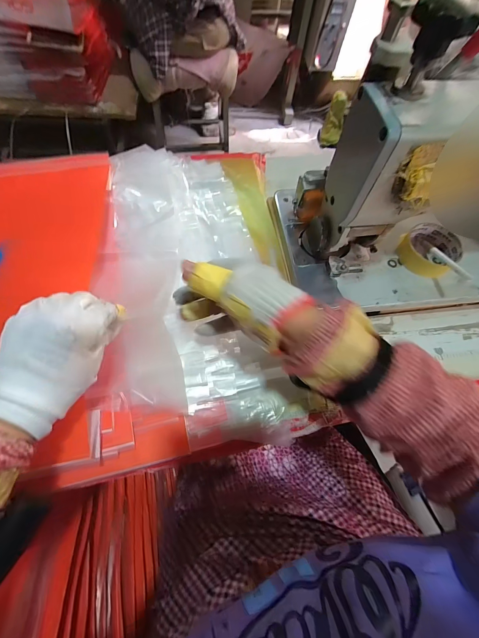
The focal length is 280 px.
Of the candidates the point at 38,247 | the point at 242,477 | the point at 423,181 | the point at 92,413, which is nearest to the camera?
the point at 423,181

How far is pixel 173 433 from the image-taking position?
323 mm

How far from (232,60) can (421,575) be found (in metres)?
1.613

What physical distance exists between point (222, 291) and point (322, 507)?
34.3 cm

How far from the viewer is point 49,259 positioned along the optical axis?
0.381m

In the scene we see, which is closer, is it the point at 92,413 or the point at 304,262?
the point at 92,413

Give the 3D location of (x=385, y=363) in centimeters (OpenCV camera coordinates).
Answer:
(12.2, 3.7, 23.3)

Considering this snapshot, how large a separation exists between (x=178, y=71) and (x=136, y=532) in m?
1.536

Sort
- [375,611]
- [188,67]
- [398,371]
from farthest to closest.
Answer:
1. [188,67]
2. [398,371]
3. [375,611]

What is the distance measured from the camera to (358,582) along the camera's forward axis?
19.3 centimetres

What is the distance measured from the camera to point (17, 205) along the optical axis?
0.418 m

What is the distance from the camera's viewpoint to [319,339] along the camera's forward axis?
0.226 m

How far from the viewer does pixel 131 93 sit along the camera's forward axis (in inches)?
52.11

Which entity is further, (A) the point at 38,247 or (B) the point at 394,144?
(A) the point at 38,247

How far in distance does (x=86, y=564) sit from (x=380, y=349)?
0.453 m

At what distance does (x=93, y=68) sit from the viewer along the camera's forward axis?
4.348 feet

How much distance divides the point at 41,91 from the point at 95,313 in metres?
1.609

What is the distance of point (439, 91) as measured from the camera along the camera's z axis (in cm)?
27.8

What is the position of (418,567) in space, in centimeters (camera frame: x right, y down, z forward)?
(12.9, 17.9, 20.1)

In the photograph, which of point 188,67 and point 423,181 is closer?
point 423,181

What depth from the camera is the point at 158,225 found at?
43.7 cm

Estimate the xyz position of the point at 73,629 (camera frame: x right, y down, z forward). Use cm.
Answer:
(-18.9, 35.4, 31.8)

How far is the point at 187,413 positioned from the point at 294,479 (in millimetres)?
257
